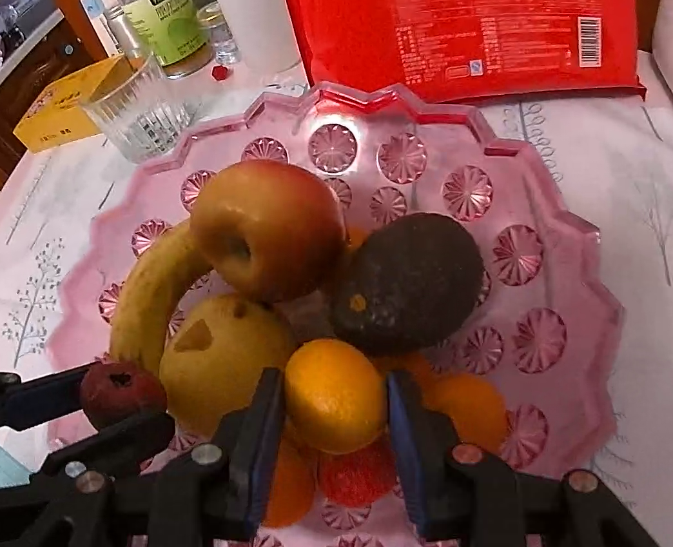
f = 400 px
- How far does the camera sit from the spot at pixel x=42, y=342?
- 10.4 inches
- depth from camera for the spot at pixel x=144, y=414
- 4.9 inches
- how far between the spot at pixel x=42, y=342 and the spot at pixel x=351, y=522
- 11.3 inches
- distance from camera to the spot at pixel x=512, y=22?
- 8.3 inches
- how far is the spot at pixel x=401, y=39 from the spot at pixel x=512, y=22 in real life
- 3.2 inches
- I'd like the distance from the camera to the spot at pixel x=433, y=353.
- 7.6 inches
